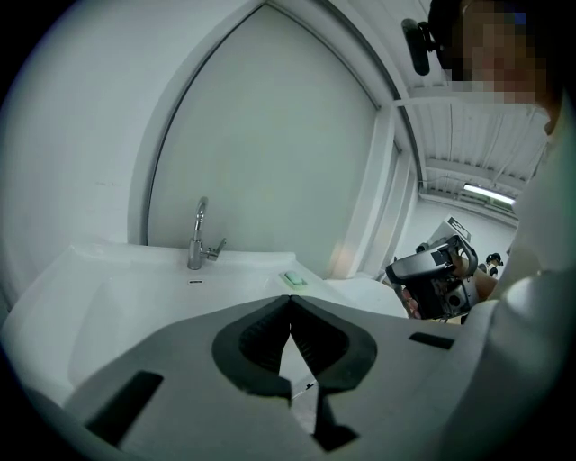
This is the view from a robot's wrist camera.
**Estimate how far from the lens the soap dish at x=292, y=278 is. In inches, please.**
22.5 in

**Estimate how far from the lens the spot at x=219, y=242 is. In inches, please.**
25.0 in

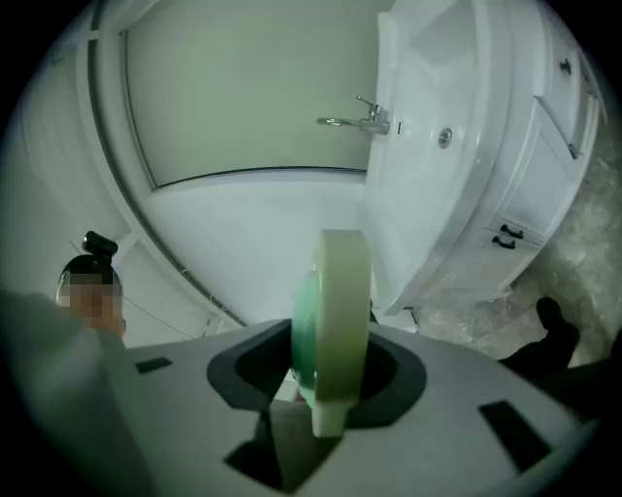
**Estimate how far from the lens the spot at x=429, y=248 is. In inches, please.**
9.3 in

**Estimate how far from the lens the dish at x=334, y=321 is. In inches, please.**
2.7 in

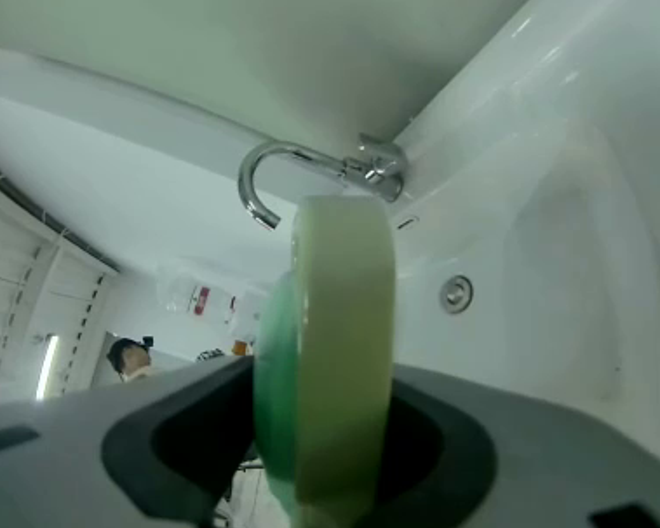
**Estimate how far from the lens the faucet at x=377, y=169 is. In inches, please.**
15.0 in

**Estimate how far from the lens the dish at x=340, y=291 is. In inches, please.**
3.0 in

